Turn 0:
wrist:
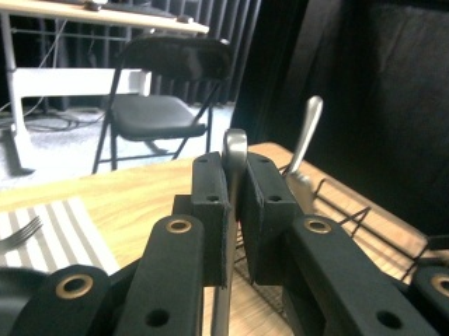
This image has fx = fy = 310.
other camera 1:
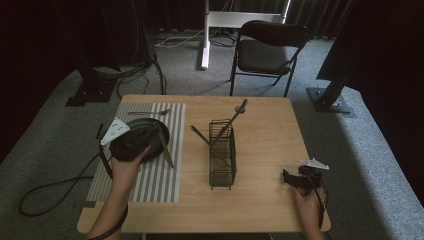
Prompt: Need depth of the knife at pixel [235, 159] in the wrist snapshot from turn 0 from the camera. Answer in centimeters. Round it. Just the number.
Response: 10

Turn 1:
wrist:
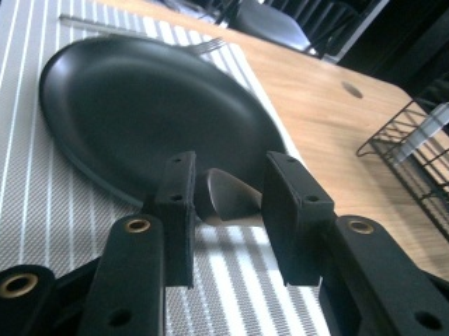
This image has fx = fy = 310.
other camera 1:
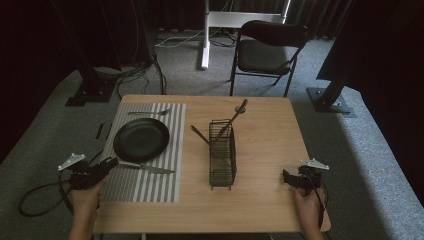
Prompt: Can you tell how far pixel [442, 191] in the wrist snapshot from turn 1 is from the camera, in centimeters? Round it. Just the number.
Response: 46

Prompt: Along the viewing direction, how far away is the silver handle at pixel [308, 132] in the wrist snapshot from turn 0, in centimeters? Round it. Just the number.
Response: 37

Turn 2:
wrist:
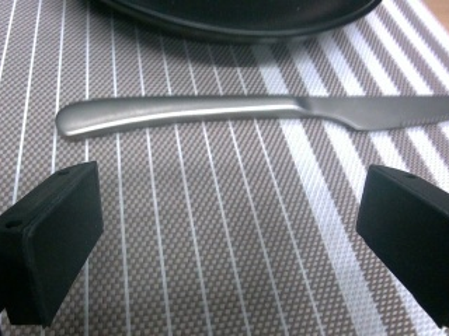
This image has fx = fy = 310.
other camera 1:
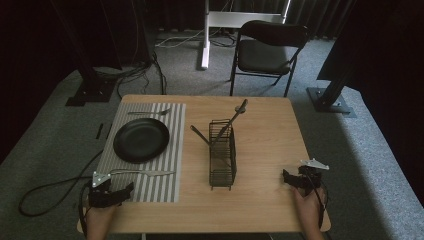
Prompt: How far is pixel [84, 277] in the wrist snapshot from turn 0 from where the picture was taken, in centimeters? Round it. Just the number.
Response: 6

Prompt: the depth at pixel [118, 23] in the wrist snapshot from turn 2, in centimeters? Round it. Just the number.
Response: 16

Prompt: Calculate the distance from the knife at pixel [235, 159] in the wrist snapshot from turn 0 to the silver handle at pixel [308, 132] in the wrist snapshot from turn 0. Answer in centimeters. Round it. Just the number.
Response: 29

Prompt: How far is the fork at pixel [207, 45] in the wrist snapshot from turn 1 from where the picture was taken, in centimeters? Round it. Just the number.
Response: 40

